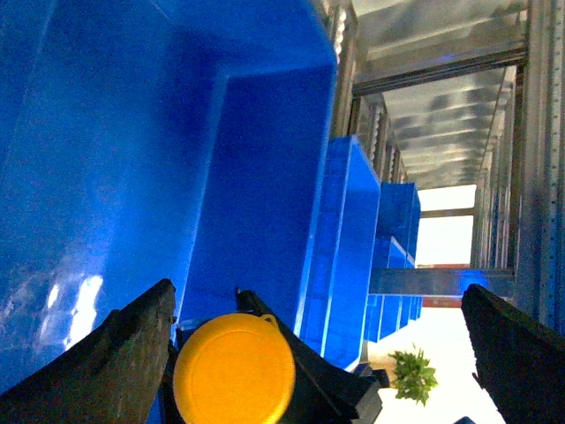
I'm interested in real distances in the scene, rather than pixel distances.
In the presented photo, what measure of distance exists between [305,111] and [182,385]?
43.2 centimetres

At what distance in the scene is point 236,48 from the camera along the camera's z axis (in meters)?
0.480

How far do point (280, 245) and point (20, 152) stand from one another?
0.287 metres

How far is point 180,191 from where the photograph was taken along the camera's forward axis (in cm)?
47.3

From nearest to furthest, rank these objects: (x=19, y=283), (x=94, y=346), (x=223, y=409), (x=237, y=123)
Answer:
(x=94, y=346)
(x=223, y=409)
(x=19, y=283)
(x=237, y=123)

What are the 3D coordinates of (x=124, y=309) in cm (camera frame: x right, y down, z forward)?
(-3.8, 2.2, 8.4)

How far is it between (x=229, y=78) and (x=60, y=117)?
10.82 inches

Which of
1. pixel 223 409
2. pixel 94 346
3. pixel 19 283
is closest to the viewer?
pixel 94 346

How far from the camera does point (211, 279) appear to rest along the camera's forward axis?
1.572 feet

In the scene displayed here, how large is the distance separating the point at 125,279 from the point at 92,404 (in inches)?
14.03

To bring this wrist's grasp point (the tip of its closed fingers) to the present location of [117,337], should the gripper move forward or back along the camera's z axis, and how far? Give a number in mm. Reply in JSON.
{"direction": "back", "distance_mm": 25}

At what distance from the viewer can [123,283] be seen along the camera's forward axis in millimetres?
388

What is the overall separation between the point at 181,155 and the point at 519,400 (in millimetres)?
458

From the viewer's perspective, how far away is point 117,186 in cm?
38.5

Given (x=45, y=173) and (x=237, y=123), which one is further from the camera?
(x=237, y=123)

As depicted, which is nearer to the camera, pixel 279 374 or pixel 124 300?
pixel 279 374

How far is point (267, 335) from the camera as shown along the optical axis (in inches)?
4.63

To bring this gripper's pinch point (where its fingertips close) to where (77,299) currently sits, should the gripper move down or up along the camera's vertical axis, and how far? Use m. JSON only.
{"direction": "down", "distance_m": 0.058}

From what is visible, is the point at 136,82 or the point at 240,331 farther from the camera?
the point at 136,82

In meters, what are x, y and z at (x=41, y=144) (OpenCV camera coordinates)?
(-0.214, -0.065, 0.310)

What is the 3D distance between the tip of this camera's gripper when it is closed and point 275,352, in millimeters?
30

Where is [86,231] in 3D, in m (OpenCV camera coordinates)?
(-0.196, 0.014, 0.351)

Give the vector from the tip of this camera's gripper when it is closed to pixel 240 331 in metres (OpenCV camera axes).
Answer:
(-0.023, 0.016, 0.015)

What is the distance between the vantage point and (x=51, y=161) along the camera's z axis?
0.319 m

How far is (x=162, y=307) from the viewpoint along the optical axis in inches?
3.61

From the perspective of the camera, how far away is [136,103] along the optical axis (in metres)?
0.404

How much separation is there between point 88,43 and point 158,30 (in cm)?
10.8
